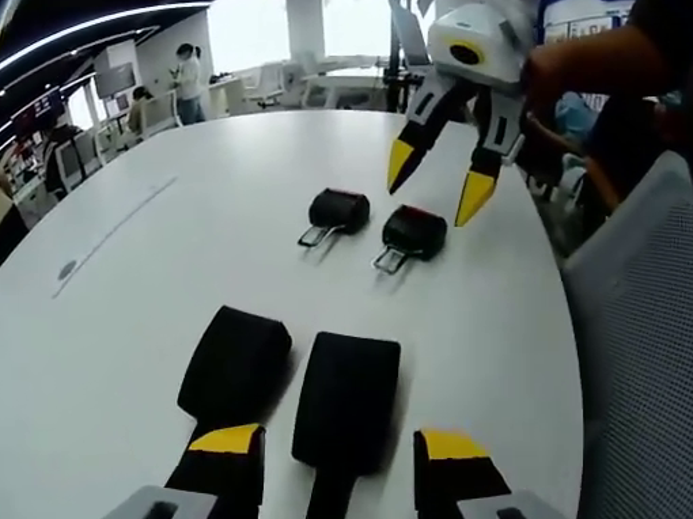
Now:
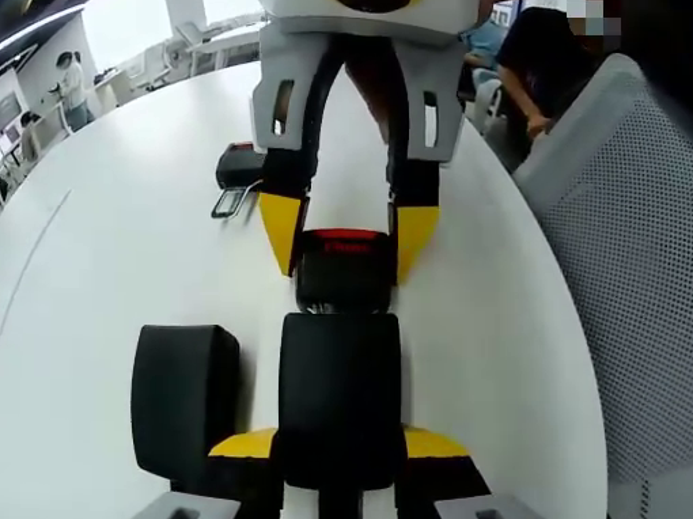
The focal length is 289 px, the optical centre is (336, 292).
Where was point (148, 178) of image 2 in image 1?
[248, 192]
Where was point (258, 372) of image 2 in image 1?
[300, 371]
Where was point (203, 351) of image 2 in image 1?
[263, 338]
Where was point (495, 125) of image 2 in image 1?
[572, 214]
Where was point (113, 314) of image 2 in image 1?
[192, 292]
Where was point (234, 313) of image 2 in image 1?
[294, 318]
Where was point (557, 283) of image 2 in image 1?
[574, 367]
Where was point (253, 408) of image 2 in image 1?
[286, 396]
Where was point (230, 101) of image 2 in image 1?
[333, 144]
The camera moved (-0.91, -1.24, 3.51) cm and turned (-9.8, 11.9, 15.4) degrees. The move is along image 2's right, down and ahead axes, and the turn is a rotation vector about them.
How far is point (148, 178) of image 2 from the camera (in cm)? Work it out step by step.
In image 1: (248, 192)
Lens distortion: too large to triangulate
Estimated depth: about 24.2 cm
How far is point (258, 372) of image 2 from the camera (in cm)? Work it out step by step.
In image 1: (300, 371)
Lens distortion: small
Without the rotation = (300, 371) rotated by (9.8, -11.9, -15.4) degrees = (256, 337)
Disparity in y = 337 - 372 = -35 px
Pixels from centre = 337 - 292 = 45 px
Depth = (focal length * move down - pixels from centre * move ahead) / disparity = (289 * (-1.24) - 45 * 3.51) / (-35) = (-358.36 - 157.95) / (-35) = -516.31 / (-35) = 14.8 cm
